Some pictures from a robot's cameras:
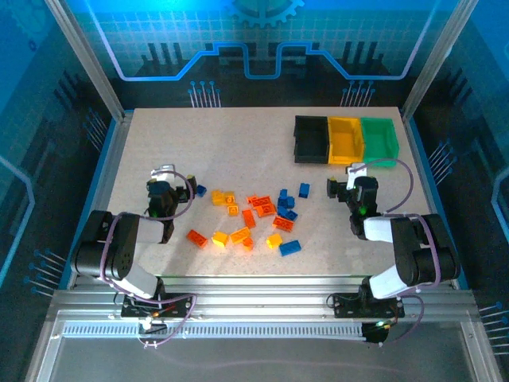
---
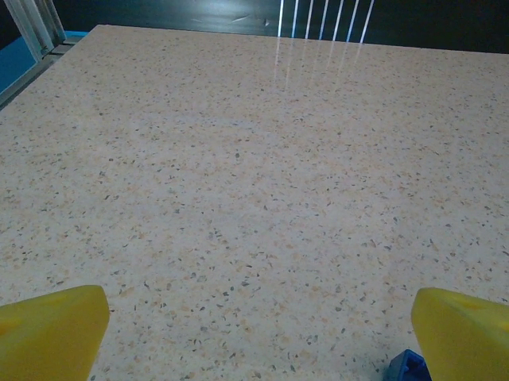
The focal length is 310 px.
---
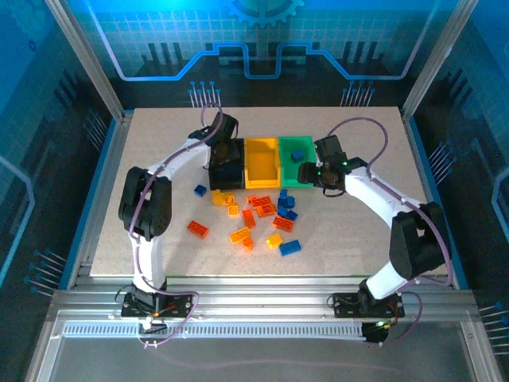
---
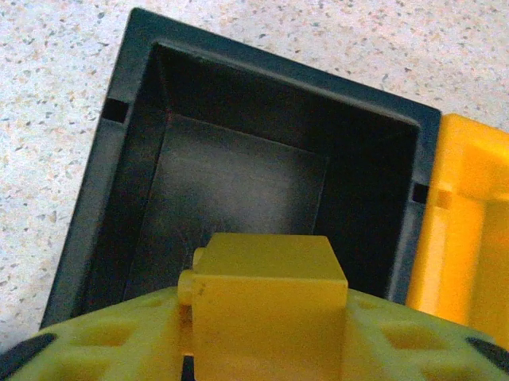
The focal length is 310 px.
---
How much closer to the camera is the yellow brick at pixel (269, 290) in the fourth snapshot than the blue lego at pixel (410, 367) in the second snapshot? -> 5.7 cm
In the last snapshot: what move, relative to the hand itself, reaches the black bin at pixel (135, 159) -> 4.8 cm left, 2.9 cm up, 4.3 cm forward
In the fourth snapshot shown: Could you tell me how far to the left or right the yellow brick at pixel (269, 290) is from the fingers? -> 0.3 cm right
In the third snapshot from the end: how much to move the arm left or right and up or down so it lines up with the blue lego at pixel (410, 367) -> 6.7 cm right, 5.7 cm down
